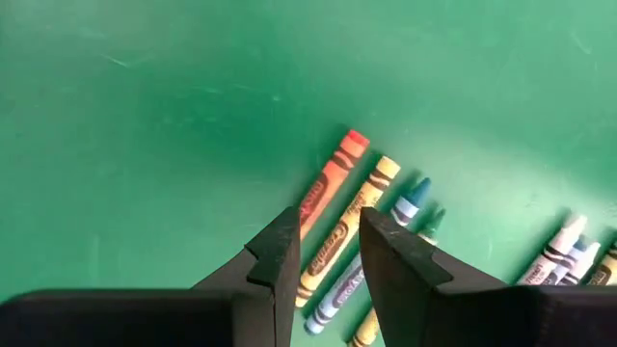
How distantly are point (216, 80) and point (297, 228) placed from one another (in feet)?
0.19

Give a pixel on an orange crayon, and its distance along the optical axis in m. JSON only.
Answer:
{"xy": [328, 188], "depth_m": 0.125}

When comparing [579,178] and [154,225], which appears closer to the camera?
[154,225]

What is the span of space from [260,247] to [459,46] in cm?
10.3

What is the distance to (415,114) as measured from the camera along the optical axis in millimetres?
124

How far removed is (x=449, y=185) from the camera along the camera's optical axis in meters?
0.14

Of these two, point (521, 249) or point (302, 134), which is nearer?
point (302, 134)

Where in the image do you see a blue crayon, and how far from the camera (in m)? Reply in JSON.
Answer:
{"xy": [346, 286], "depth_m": 0.144}

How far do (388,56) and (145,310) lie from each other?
4.30 inches

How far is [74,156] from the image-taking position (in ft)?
0.36

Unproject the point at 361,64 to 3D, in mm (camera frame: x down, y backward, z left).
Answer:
(-39, -114, -20)

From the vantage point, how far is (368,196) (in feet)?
0.42

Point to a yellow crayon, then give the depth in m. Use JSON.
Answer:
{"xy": [348, 231], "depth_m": 0.132}

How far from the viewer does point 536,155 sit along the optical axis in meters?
0.14

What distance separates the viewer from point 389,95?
0.12 meters

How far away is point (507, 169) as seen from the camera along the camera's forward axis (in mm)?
140

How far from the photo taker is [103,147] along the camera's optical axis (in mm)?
111

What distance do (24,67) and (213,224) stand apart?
3.17 inches

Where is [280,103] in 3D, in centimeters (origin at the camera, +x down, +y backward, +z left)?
(-2.4, -11.4, 1.0)

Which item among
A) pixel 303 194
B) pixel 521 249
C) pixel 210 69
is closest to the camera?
pixel 210 69
